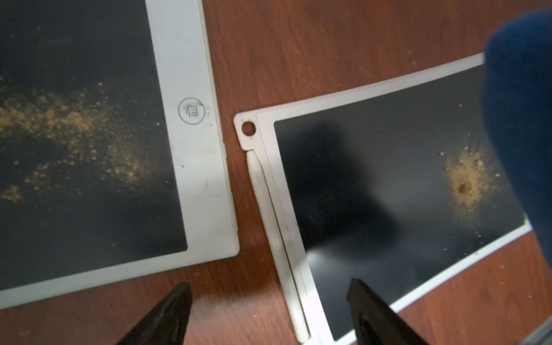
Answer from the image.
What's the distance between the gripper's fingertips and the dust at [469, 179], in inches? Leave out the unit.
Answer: 7.0
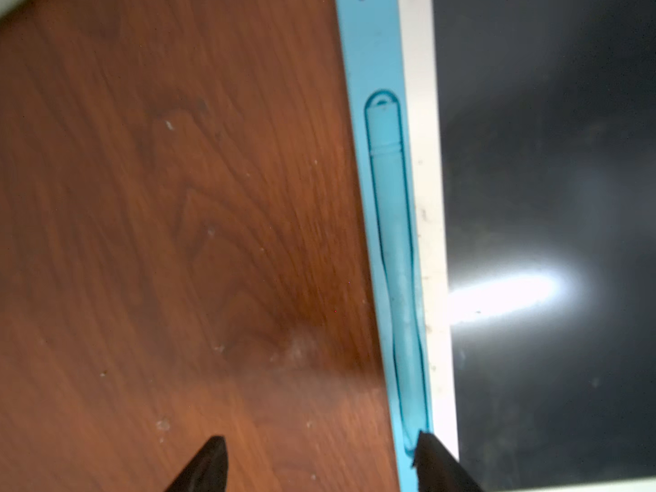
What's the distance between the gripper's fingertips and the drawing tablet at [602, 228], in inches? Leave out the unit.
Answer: 4.3
